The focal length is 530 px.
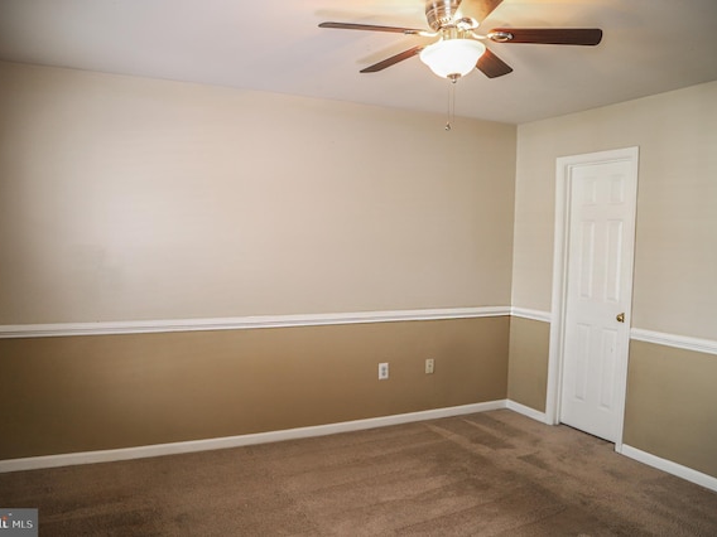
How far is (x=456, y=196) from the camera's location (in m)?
4.30

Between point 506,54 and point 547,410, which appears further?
point 547,410

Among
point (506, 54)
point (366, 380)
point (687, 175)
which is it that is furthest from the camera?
point (366, 380)

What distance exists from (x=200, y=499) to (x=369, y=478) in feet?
3.19

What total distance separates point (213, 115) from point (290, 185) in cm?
68

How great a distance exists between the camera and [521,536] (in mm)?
2586

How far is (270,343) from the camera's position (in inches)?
145

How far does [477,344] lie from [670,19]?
110 inches

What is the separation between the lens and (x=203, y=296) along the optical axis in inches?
137

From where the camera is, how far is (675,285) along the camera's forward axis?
11.1 ft

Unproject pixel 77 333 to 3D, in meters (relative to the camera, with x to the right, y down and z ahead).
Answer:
(-1.70, 0.39, 3.18)

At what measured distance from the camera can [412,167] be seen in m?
4.10

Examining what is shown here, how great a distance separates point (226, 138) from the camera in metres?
3.48

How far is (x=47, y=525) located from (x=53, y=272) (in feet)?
4.53

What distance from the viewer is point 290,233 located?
3.69 metres

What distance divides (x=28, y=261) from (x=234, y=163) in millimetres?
1353

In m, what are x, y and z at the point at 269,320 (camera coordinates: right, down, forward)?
(-0.62, 0.36, 3.64)

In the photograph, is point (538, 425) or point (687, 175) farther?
point (538, 425)

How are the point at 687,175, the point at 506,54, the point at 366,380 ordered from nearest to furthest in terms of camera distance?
the point at 506,54 → the point at 687,175 → the point at 366,380

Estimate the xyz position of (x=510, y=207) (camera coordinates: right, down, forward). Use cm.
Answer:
(130, -53, 454)

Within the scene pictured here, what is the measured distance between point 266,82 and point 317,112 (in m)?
0.48

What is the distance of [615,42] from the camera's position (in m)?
2.54
